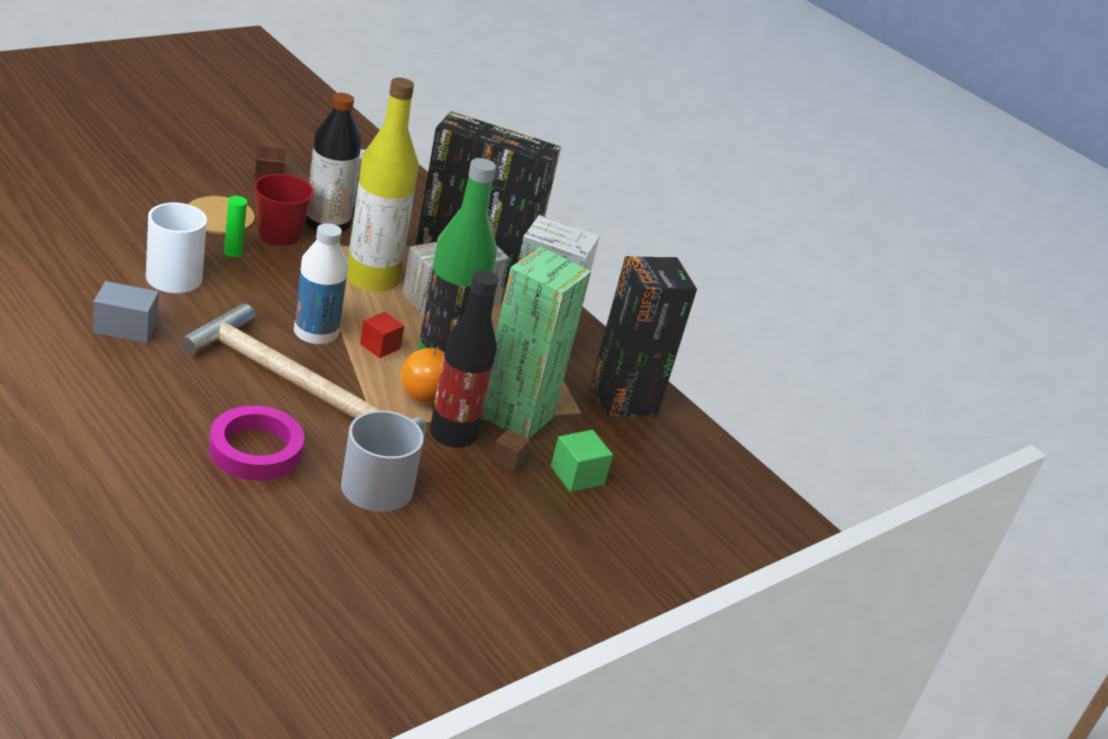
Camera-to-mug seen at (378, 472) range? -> 1.59 m from the camera.
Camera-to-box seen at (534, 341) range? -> 1.71 m from the camera.
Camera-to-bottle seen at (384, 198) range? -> 1.90 m from the camera.
